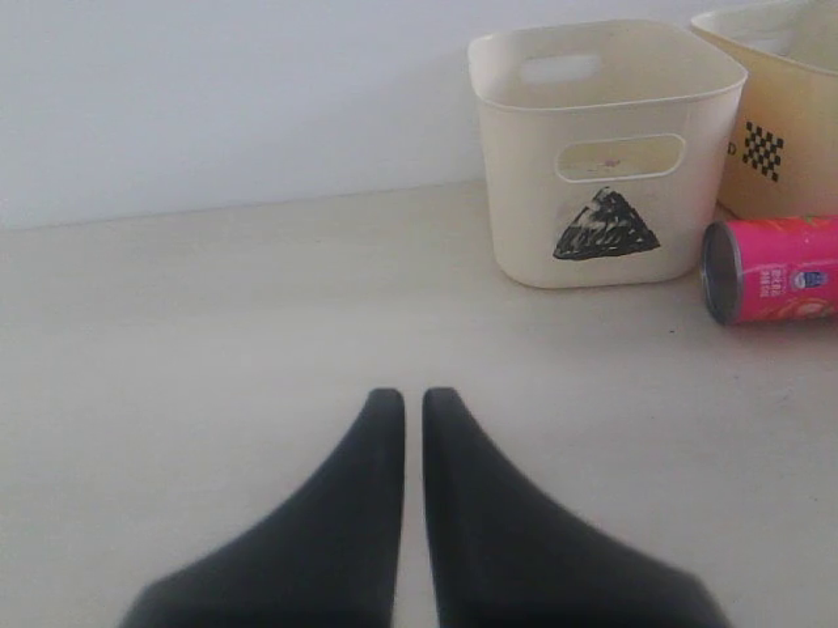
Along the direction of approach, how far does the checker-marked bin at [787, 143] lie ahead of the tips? around 34.0 cm
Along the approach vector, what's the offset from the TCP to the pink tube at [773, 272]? around 24.3 cm
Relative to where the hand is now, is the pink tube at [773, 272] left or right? right
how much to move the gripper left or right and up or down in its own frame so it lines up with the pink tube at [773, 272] right: 19.8 cm and down: 5.0 cm
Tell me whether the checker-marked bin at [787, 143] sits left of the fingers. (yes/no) no
